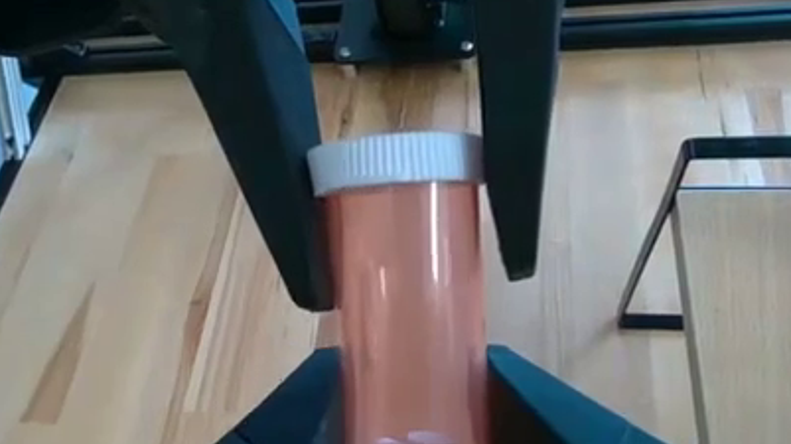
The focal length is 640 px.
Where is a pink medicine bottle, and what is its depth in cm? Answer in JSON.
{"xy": [395, 180], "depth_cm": 9.5}
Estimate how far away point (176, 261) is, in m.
0.512
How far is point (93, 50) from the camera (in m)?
0.645
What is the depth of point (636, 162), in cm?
48.3
